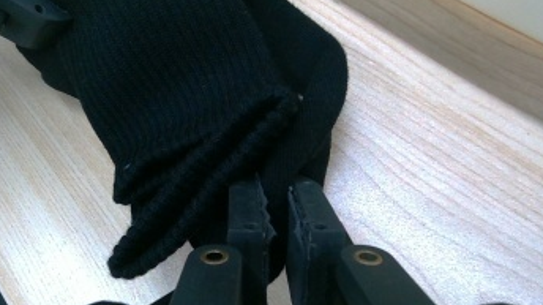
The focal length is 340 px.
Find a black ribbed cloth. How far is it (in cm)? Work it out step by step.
Position in the image: (188, 65)
Edges: (95, 131), (330, 36)
Size in pixels = sqrt((330 - 95)^2 + (131 - 36)^2) = 253 px
Actual size ≈ 8.2 cm
Depth = focal length * actual size / size in pixels = 340 * 8.2 / 253 = 11.0 cm
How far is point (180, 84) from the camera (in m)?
0.108
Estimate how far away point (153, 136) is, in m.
0.107
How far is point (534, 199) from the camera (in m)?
0.108
